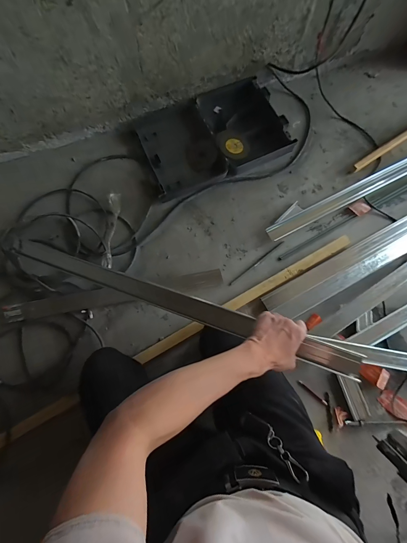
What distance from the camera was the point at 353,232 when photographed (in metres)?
0.826

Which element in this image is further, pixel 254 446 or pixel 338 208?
pixel 338 208

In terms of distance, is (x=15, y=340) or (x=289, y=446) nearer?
(x=289, y=446)

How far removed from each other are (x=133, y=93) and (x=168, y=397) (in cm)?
89.0

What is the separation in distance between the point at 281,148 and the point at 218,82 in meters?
0.312

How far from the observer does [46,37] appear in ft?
2.067

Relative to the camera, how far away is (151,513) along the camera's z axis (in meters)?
0.381

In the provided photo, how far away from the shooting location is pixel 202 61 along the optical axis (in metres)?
0.815

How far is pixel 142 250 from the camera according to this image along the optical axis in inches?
32.34

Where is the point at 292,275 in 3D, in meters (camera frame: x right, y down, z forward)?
(0.271, 0.013, 0.795)

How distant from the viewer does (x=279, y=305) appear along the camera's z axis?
30.39 inches

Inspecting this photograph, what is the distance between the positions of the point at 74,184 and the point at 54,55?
33.3cm

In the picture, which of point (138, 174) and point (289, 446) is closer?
point (289, 446)

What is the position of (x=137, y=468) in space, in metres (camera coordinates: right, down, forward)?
(-0.069, 0.205, 0.272)

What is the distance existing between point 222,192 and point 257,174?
0.529ft

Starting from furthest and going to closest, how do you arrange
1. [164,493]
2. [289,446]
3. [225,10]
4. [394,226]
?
[394,226]
[225,10]
[289,446]
[164,493]

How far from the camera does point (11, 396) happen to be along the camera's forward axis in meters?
0.709

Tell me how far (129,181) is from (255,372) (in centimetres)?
72.0

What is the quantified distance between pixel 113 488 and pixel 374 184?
41.23 inches

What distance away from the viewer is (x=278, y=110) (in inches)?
35.98

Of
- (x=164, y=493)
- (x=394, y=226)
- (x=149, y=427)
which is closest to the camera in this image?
(x=149, y=427)

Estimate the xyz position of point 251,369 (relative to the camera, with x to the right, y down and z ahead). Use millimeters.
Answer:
(78, 159, 424)

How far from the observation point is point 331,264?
0.802 meters
